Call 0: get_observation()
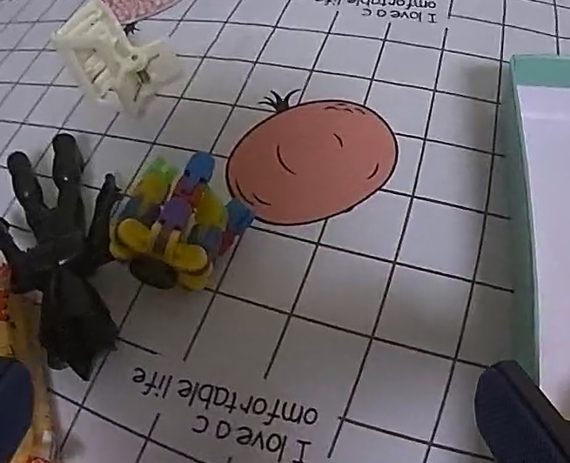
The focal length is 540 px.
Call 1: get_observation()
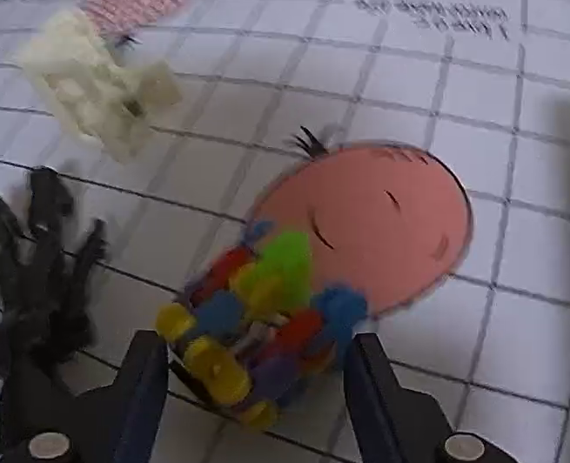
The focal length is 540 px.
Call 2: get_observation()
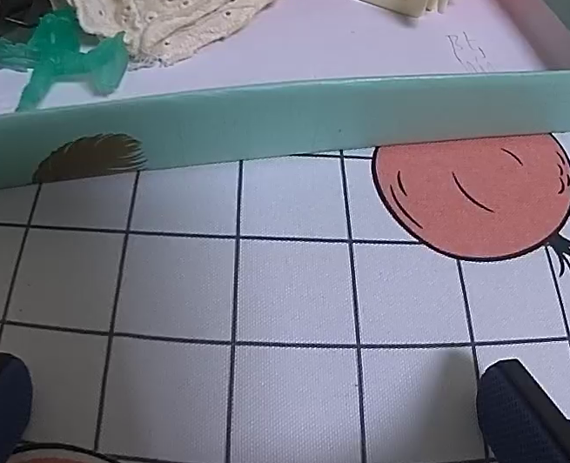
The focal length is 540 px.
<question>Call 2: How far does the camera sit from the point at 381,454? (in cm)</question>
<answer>It's 10.9 centimeters away.</answer>
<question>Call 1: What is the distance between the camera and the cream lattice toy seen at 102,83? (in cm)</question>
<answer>Approximately 16.0 centimeters.</answer>
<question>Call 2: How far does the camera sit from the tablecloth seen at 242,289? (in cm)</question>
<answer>About 13.0 centimeters.</answer>
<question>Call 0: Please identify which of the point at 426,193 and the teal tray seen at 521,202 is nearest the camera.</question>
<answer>It looks like the teal tray seen at 521,202 is nearer.</answer>
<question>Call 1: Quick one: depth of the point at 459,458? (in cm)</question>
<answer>Roughly 7.6 centimeters.</answer>
